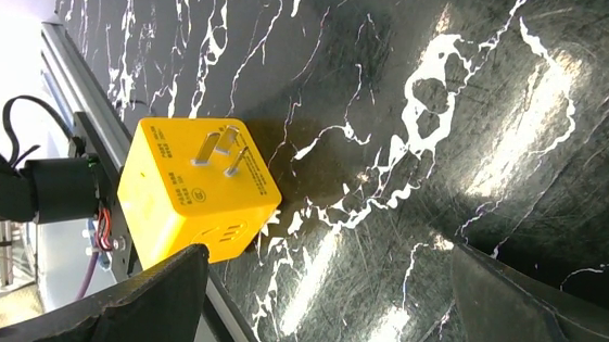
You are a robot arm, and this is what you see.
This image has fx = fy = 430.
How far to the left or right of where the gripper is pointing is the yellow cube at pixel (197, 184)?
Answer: 6.2 centimetres left
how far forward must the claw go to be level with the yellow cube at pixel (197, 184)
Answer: About 5.3 centimetres
